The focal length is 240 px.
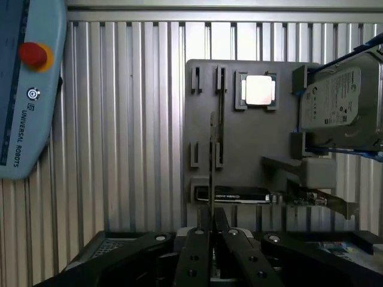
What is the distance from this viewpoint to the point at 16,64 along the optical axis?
311 millimetres

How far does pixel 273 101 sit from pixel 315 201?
15.0 centimetres

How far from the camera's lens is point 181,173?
36.4cm

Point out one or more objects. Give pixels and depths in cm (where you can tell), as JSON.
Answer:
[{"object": "square processor", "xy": [258, 91], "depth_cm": 34.2}, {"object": "teach pendant", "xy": [30, 90], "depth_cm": 31.4}, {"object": "silver hard drive", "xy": [338, 101], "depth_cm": 26.7}, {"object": "ram", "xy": [212, 155]}]

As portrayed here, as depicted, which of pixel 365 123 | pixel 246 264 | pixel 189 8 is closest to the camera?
pixel 246 264

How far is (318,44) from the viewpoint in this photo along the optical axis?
0.365 metres

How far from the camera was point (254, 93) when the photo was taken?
0.342 metres

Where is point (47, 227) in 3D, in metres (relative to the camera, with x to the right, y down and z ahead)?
(-0.222, 0.125, 0.359)

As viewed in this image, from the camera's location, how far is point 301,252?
0.089 m

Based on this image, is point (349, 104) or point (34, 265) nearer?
point (349, 104)

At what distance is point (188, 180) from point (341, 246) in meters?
0.244

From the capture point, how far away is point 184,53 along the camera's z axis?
36.1 cm

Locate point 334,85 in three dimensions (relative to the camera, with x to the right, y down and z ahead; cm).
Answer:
(16.9, -7.2, 27.3)

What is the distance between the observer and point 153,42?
360mm

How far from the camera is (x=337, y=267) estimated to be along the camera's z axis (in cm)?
7.9

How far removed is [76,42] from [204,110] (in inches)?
8.65

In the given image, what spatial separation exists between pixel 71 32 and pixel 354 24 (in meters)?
0.439

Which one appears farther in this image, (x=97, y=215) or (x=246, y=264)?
(x=97, y=215)
